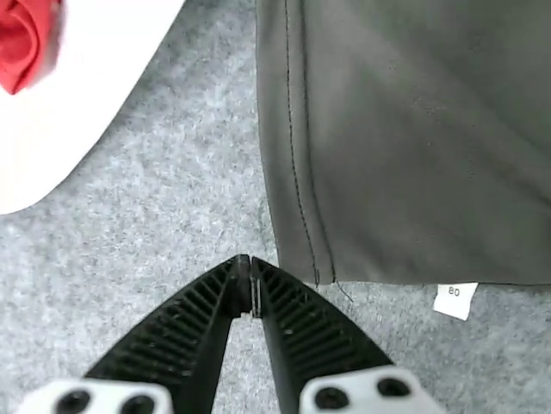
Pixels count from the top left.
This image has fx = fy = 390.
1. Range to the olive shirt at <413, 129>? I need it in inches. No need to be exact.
6 in
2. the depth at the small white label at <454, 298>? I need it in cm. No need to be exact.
17 cm
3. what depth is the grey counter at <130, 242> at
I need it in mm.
164 mm
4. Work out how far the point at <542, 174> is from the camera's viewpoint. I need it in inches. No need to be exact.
6 in
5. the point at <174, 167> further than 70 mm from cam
yes
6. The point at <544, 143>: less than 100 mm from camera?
no
